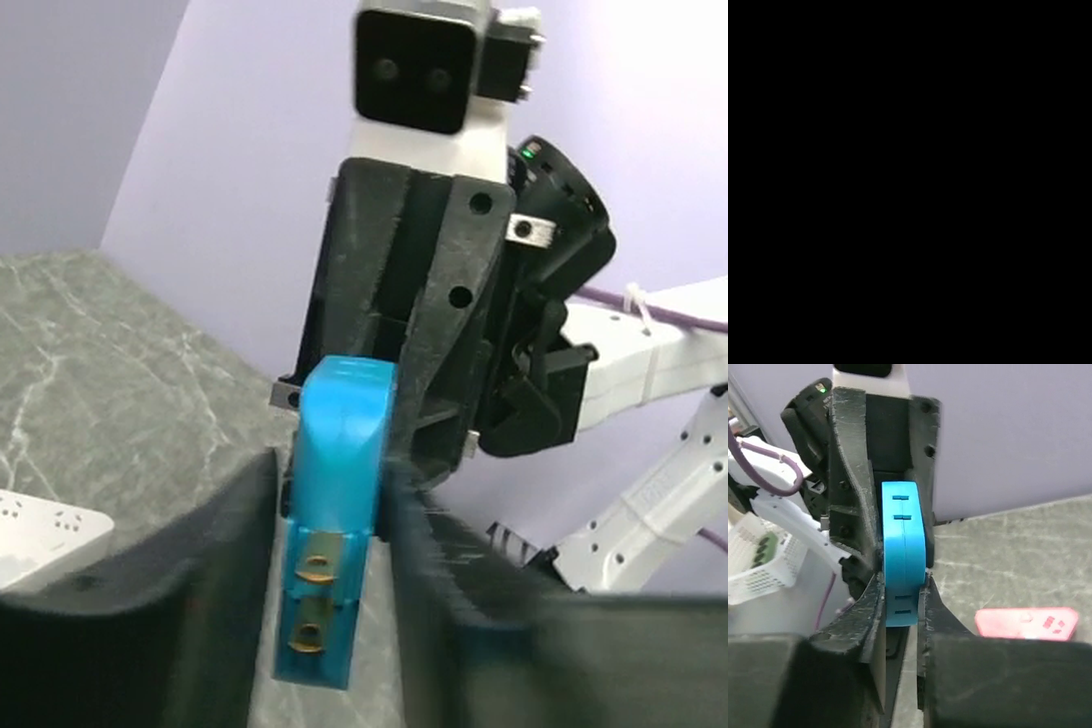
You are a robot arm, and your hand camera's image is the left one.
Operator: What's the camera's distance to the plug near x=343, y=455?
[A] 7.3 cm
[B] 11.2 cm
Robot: B
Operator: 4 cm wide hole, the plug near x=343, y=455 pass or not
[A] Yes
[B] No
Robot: A
